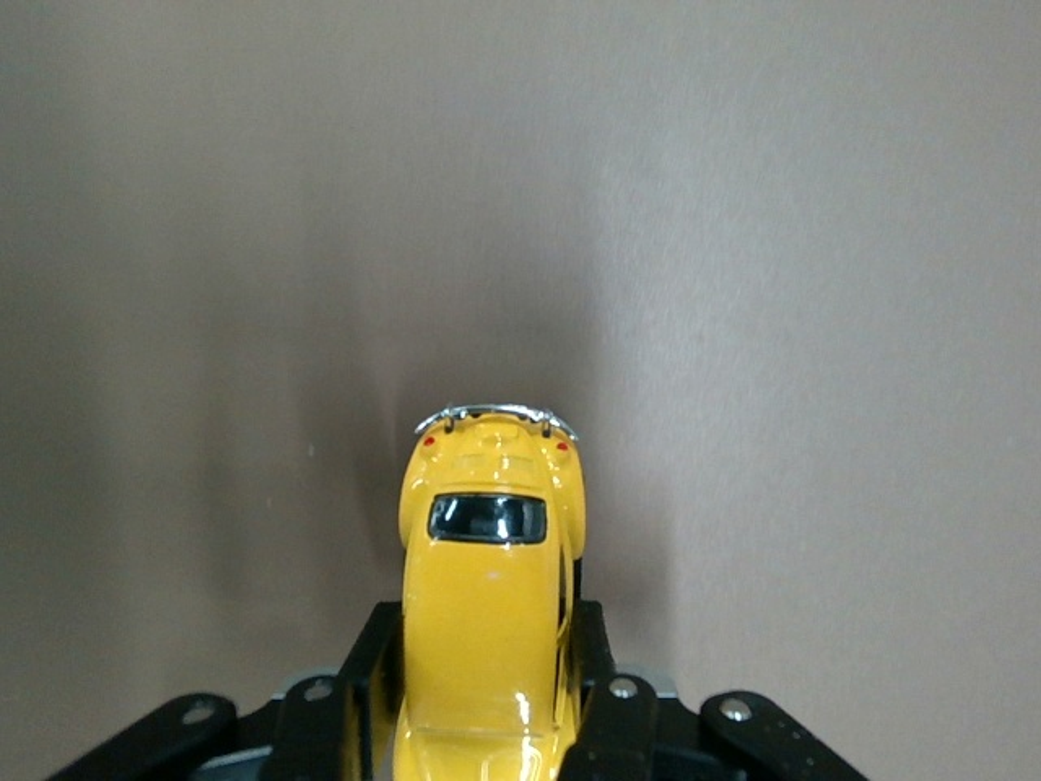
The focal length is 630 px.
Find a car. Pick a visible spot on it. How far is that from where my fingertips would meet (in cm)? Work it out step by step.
Where the fingertips would meet: pixel (486, 636), depth ≈ 16.4 cm
Car: pixel (493, 492), depth ≈ 13.6 cm
Ahead = object depth - fingertip depth = 13.6 - 16.4 = -2.8 cm
Right of the fingertips ≈ 0.3 cm
Down from the fingertips ≈ -4.2 cm
Distance = √(ahead² + right² + down²) = √((-2.8)² + 0.3² + (-4.2)²) = 5.1 cm
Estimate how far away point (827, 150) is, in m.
0.154
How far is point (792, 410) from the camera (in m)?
0.160
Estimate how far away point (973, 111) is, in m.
0.152
